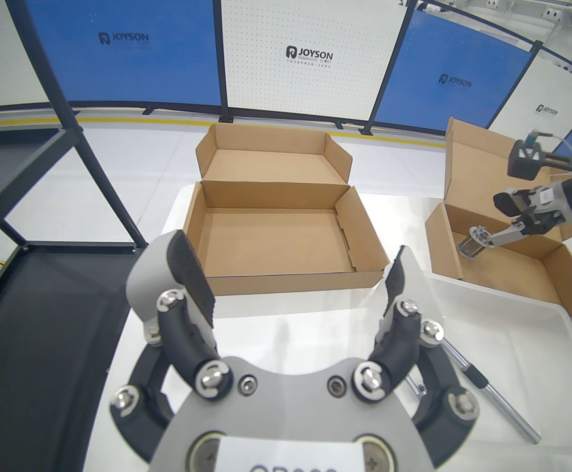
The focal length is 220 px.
Need the closer of the point at column 274, row 113 and the point at column 77, row 235 to the camera.
Answer: The point at column 77, row 235 is in front.
Need the closer of the point at column 335, row 234 and the point at column 433, row 354 to the camera.
Answer: The point at column 433, row 354 is in front.
Need the closer of the point at column 96, row 181 and the point at column 259, row 79 to the camera.
Answer: The point at column 96, row 181 is in front.
What depth would a depth sensor at the camera report for the point at column 126, row 16?
Answer: Around 1353 mm.
Measure the straight-line distance from the point at column 335, row 234 to the point at column 96, row 181.
Answer: Around 497 mm.
